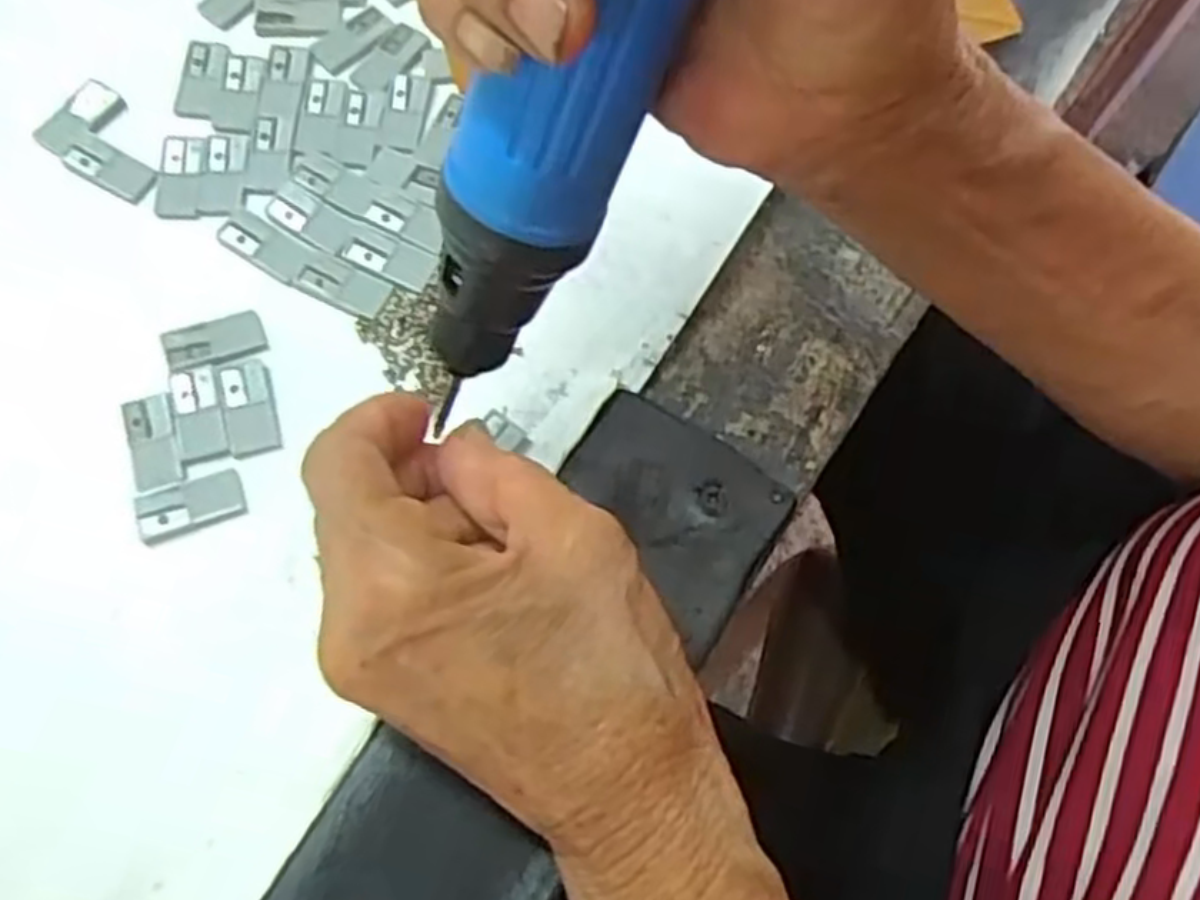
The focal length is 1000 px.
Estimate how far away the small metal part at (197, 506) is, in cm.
26.8
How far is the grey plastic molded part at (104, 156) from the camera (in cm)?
31.2
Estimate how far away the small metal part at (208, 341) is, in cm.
28.9
